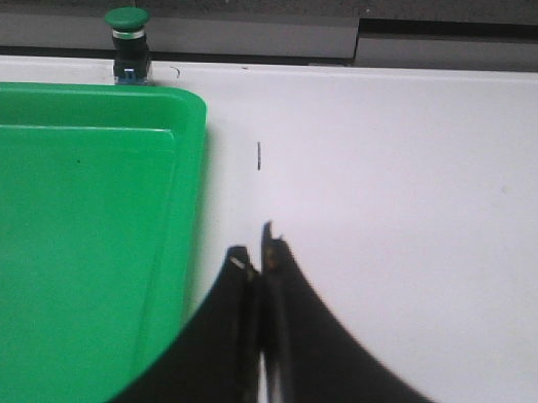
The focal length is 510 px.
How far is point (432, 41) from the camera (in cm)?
52.9
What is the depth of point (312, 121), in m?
0.44
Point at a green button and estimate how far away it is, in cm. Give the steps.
Position in the image: (123, 17)
Opposite edges: (105, 19), (148, 19)
Apparent span = 148 − 105 = 43 px
Physical span ≈ 3.5 cm
Distance from the camera = focal length × physical span / apparent span = 510 × 3.5 / 43 = 41.5 cm
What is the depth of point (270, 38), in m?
0.53
